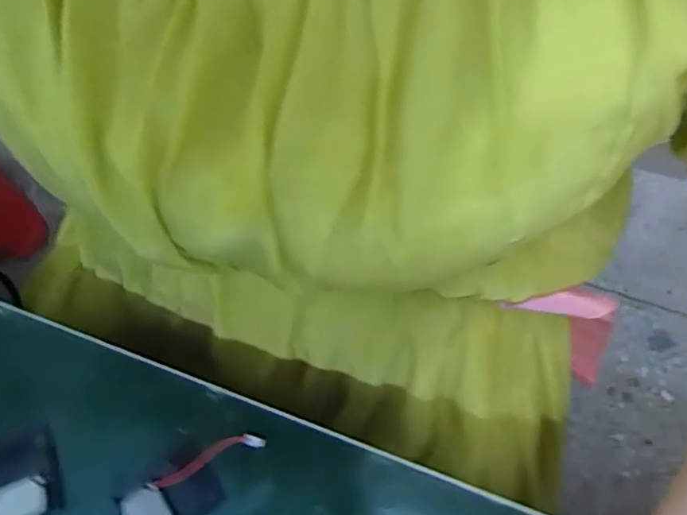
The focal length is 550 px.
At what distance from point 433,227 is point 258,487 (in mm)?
116

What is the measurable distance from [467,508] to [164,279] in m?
0.190

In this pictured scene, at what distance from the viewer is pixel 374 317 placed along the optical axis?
0.287 m

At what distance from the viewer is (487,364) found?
30.9cm

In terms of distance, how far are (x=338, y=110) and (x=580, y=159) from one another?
2.89 inches

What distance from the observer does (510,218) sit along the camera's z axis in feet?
0.549

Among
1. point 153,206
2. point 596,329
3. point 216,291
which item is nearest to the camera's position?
point 153,206

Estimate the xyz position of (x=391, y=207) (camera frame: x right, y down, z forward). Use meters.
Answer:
(0.014, -0.015, 0.157)

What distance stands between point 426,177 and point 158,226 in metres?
0.092

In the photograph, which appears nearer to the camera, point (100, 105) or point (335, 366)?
point (100, 105)

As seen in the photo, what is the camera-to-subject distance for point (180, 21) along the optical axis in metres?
0.146

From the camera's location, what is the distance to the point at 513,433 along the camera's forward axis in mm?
331

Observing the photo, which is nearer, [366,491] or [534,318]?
[366,491]

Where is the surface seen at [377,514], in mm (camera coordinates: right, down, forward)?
(12, 92, 200)

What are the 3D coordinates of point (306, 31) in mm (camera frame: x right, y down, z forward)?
(-9, -58, 136)

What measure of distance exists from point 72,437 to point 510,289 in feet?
0.657

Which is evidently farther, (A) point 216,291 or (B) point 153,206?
(A) point 216,291

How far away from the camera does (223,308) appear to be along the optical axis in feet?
0.946

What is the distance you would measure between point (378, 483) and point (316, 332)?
0.327ft

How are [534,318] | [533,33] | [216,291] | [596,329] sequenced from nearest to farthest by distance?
[533,33] < [216,291] < [534,318] < [596,329]

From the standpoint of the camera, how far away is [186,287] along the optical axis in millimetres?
292

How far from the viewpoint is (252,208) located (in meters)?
0.168

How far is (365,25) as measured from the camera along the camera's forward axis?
133mm
